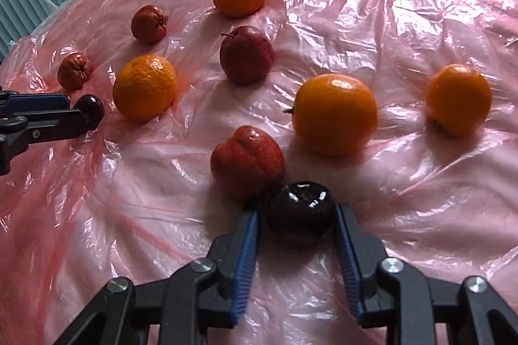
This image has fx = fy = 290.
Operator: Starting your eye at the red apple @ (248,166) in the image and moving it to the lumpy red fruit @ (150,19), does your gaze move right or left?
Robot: left
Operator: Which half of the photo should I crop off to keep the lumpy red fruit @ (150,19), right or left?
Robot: right
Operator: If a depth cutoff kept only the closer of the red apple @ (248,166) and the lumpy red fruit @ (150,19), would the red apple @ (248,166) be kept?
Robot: yes
